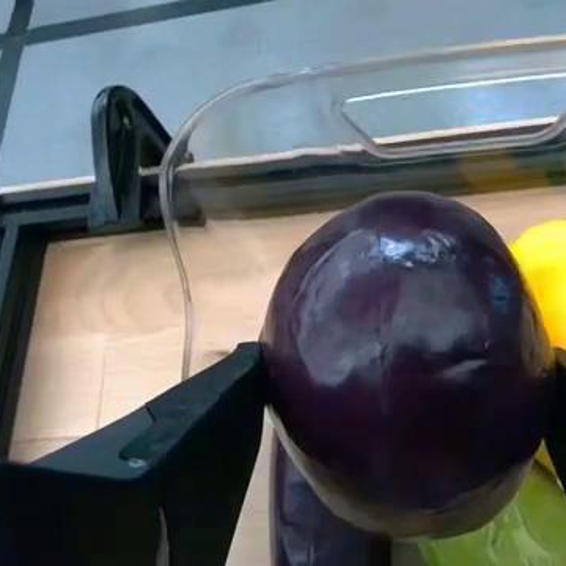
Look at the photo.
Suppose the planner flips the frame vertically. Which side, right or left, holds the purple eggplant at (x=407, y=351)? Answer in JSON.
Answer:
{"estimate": "right"}
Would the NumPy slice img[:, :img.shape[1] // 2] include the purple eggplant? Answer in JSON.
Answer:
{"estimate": "no"}
